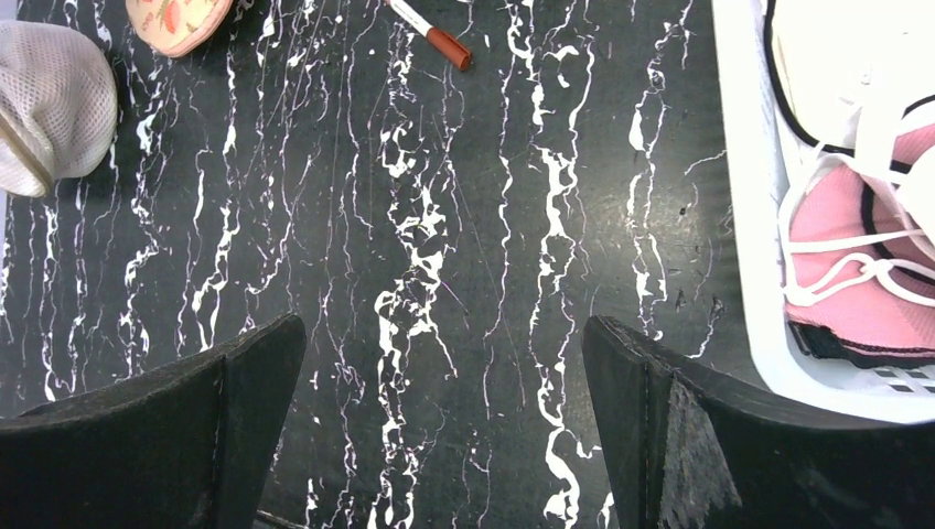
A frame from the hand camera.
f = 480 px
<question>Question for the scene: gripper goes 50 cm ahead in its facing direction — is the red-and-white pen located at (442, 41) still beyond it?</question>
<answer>no</answer>
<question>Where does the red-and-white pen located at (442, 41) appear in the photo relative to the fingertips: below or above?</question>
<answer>above</answer>
